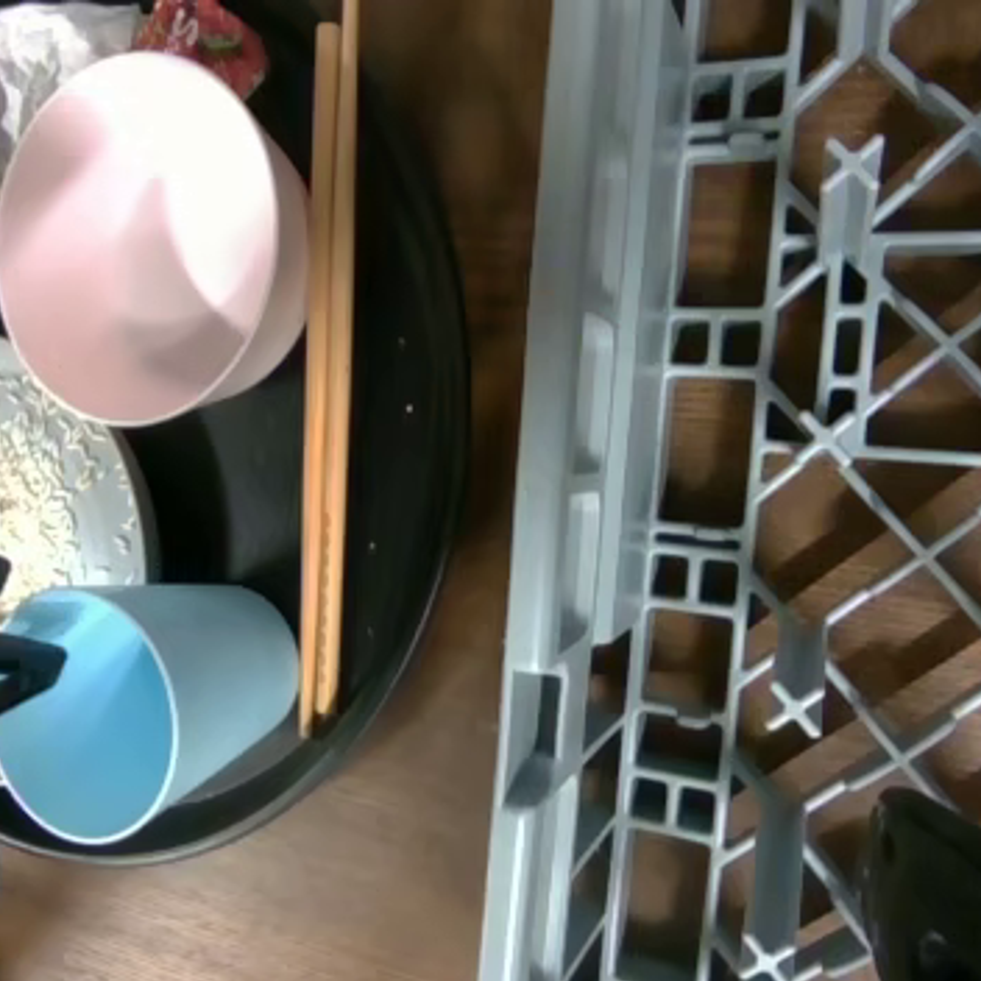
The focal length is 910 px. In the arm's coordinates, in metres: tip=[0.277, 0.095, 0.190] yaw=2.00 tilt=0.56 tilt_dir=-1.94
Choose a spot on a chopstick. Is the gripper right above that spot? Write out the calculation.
Chopstick: at (305, 700)
Going straight down, the gripper lands at: (671, 599)
Offset right in the image: about -0.129 m
Offset up in the image: about -0.047 m
Image right, in the arm's axes = (cos(yaw), sin(yaw)) = (cos(2.00), sin(2.00)) = (-0.416, 0.909)
Image up, in the arm's axes = (-sin(yaw), cos(yaw)) = (-0.909, -0.416)
Move = offset right * image right + offset up * image up = -0.129 * (-0.416, 0.909) + (-0.047) * (-0.909, -0.416) = (0.096, -0.098) m
Goal = tip + move = (0.277, 0.095) + (0.096, -0.098) = (0.373, -0.003) m
Length of the move = sqrt(0.096^2 + (-0.098)^2) = 0.137 m
Lined up (within 0.02 m)? 0.137 >= 0.02, so no
